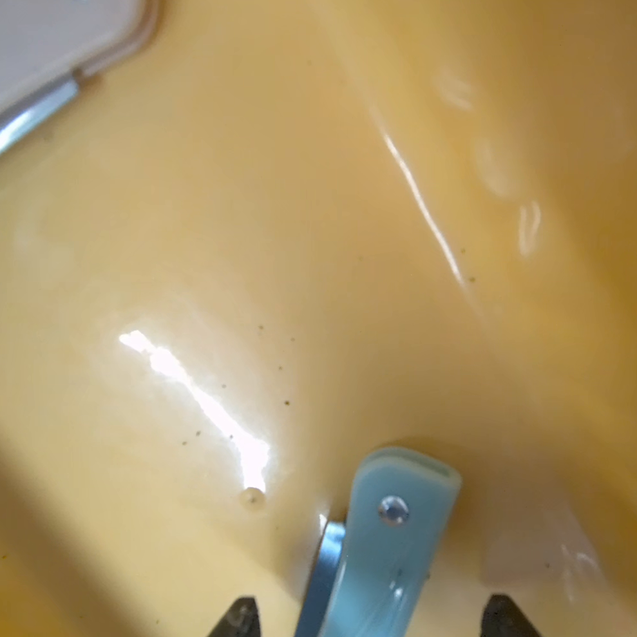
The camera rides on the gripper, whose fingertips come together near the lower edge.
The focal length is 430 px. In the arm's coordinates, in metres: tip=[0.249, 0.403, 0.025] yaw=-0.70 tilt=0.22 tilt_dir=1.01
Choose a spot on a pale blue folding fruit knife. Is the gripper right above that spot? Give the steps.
Pale blue folding fruit knife: pixel (381, 561)
Going straight down, the gripper lands at: (363, 605)
Offset right in the picture: about 0.004 m
Offset up in the picture: about 0.010 m
Picture right, in the arm's axes = (cos(yaw), sin(yaw)) = (cos(-0.70), sin(-0.70)) = (0.765, -0.644)
Picture up, in the arm's axes = (-sin(yaw), cos(yaw)) = (0.644, 0.765)
Move = offset right * picture right + offset up * picture up = 0.004 * (0.765, -0.644) + 0.010 * (0.644, 0.765) = (0.010, 0.005) m
New position = tip + move = (0.249, 0.403) + (0.010, 0.005) = (0.259, 0.408) m
Length of the move = sqrt(0.010^2 + 0.005^2) = 0.011 m
Lined up (within 0.02 m)? 0.011 < 0.02, so yes
